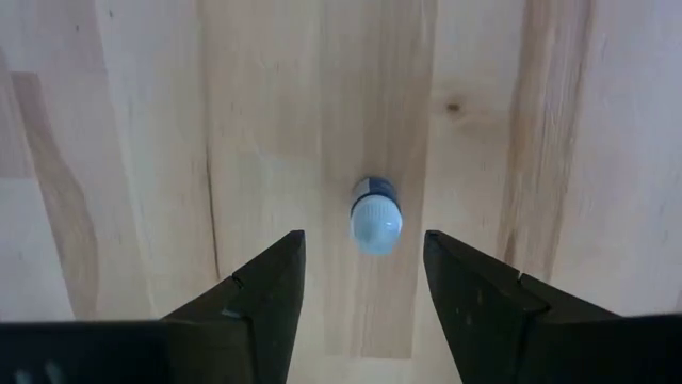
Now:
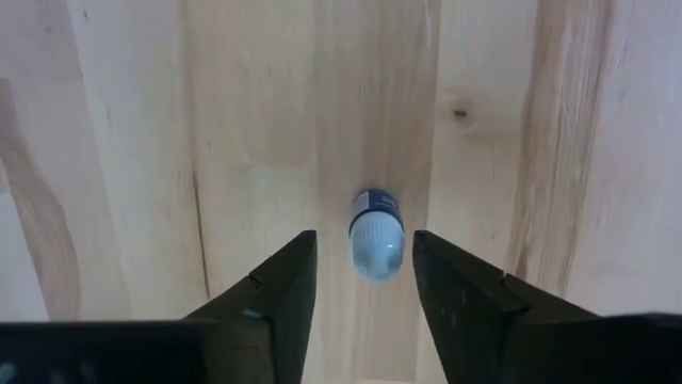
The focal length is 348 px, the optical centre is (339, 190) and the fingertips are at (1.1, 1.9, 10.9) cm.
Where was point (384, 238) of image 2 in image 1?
[383, 217]
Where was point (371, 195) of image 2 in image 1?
[371, 181]
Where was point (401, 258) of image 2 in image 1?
[399, 234]
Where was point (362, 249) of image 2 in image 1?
[363, 226]
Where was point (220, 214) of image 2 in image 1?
[230, 200]
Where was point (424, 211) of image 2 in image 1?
[420, 196]
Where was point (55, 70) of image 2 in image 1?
[82, 64]
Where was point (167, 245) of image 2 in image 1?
[181, 229]
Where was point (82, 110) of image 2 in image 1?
[106, 101]
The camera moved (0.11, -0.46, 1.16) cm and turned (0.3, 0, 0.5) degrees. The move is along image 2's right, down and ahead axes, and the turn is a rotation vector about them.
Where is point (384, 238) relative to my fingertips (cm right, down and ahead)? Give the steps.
Same point in image 1: (383, 217)
Lens distortion: small
With the camera's turn undone = (383, 217) rotated by (-0.3, 0, -0.5) degrees = (383, 218)
Disparity in y = 218 − 238 = -20 px
Pixels from centre = 218 − 190 = 28 px
Depth = (focal length × move down − pixels from centre × move ahead) ÷ disparity = (348 × (-0.46) − 28 × 1.16) ÷ (-20) = (-160.08 − 32.48) ÷ (-20) = -192.56 ÷ (-20) = 9.6 cm
Right of the camera = (x − centre x) × depth ÷ focal length = (384 − 339) × 9.6 ÷ 348 = 1.2 cm
Down from the camera = (y − centre y) × depth ÷ focal length = (238 − 190) × 9.6 ÷ 348 = 1.3 cm
From the fingertips = (right, down, depth) − fingertips = (1.2, 1.3, 9.6) − (1.1, 1.9, 10.9) = (0.1, -0.6, -1.3) cm
Would closing now pinch that exact spot? yes
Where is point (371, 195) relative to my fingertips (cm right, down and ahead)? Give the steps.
Same point in image 1: (371, 181)
Lens distortion: small
With the camera's turn undone = (371, 181) rotated by (-0.3, 0, -0.5) degrees = (371, 183)
Disparity in y = 183 − 195 = -12 px
Pixels from centre = 183 − 190 = -7 px
Depth = (focal length × move down − pixels from centre × move ahead) ÷ disparity = (348 × (-0.46) − (-7) × 1.16) ÷ (-12) = (-160.08 − (-8.12)) ÷ (-12) = -151.96 ÷ (-12) = 12.7 cm
Right of the camera = (x − centre x) × depth ÷ focal length = (371 − 339) × 12.7 ÷ 348 = 1.2 cm
Down from the camera = (y − centre y) × depth ÷ focal length = (195 − 190) × 12.7 ÷ 348 = 0.2 cm
From the fingertips = (right, down, depth) − fingertips = (1.2, 0.2, 12.7) − (1.1, 1.9, 10.9) = (0.1, -1.7, 1.8) cm
Would closing now pinch that exact spot? no
